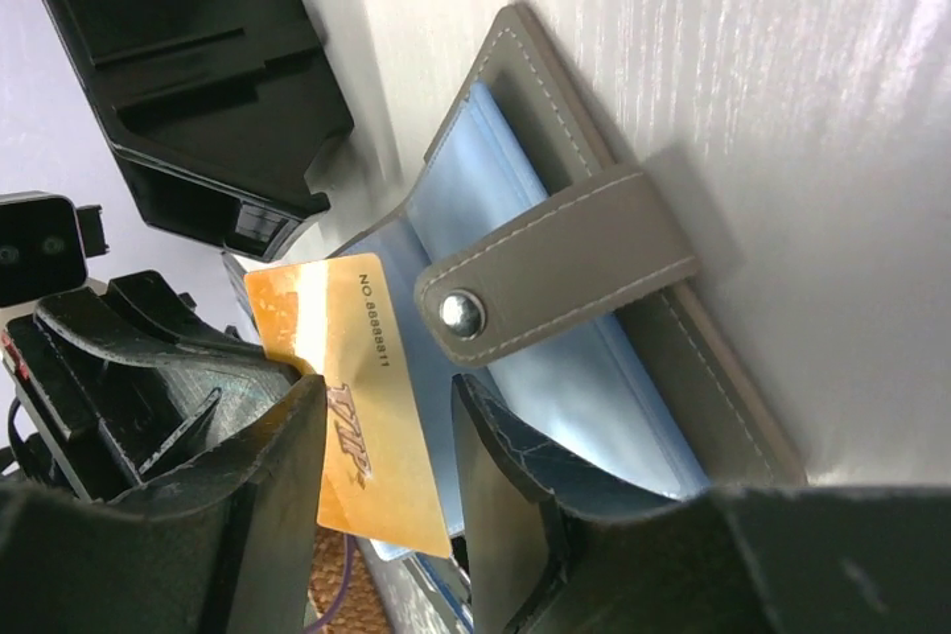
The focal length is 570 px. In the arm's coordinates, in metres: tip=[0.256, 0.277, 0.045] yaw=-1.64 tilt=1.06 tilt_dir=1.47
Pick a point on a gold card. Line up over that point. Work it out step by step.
Gold card: at (320, 303)
Going straight down, the gripper lands at: (398, 377)
Error right in the image ≈ -0.027 m
Error up in the image ≈ 0.008 m
Image right, in the arm's axes = (cos(yaw), sin(yaw)) = (cos(-1.64), sin(-1.64)) = (-0.069, -0.998)
Image up, in the arm's axes = (-sin(yaw), cos(yaw)) = (0.998, -0.069)
Move = error right * image right + error up * image up = -0.027 * (-0.069, -0.998) + 0.008 * (0.998, -0.069) = (0.010, 0.026) m
New position = tip + move = (0.256, 0.277) + (0.010, 0.026) = (0.266, 0.303) m
Length of the move = sqrt(0.010^2 + 0.026^2) = 0.028 m
Lined up before the move (within 0.02 m)? 0.028 >= 0.02, so no
